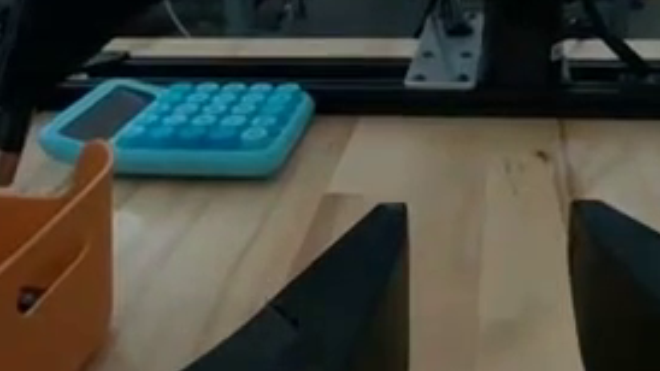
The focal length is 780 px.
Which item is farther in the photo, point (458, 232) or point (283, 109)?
point (283, 109)

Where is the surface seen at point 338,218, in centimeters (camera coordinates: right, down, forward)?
(0.6, 1.7, 42.8)

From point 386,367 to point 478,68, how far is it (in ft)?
1.600

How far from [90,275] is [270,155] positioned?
16.6 cm

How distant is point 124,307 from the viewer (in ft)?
1.222

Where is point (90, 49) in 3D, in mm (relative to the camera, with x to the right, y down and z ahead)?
(-82, -48, 276)

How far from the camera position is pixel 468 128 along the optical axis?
51.9 cm

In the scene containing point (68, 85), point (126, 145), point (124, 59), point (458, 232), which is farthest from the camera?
point (124, 59)

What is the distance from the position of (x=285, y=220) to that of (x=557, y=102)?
215mm

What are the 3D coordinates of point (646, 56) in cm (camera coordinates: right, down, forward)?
(25.5, -10.3, 59.9)

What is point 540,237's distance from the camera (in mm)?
396

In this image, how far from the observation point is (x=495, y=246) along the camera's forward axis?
39.0 centimetres

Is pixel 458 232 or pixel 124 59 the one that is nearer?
pixel 458 232

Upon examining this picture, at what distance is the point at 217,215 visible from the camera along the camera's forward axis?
0.441 metres

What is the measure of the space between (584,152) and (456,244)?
5.27 inches

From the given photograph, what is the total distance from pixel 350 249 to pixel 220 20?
2.999 meters

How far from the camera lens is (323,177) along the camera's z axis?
1.553 feet

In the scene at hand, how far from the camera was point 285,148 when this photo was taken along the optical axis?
0.481 meters

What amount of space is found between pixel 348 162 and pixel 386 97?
0.081m

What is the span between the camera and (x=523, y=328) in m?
0.333

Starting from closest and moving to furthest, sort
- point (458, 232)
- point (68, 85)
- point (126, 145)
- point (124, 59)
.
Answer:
point (458, 232) < point (126, 145) < point (68, 85) < point (124, 59)

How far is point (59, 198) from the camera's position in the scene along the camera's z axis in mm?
360
